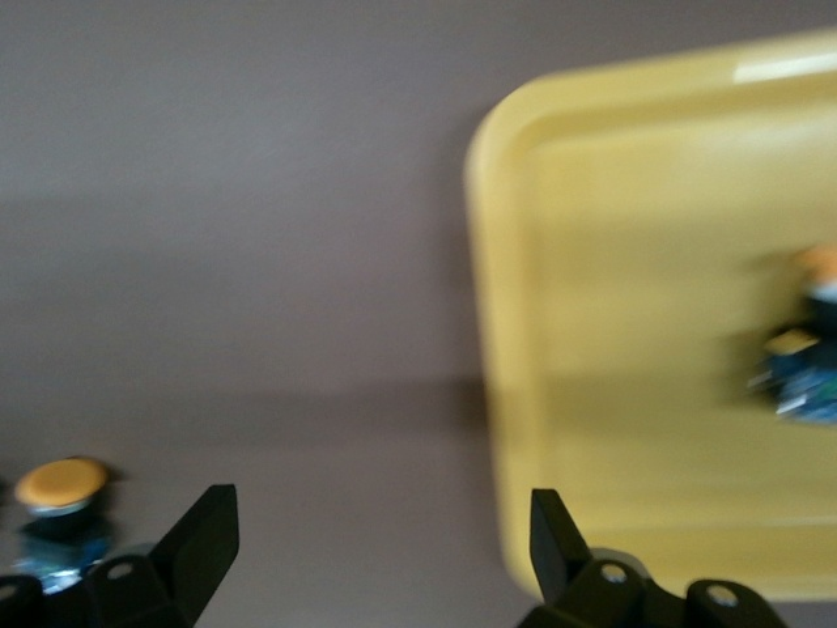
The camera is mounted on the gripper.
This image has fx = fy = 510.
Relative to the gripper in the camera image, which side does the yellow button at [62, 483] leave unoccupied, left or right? Right
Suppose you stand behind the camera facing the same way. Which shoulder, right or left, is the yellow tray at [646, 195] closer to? Right
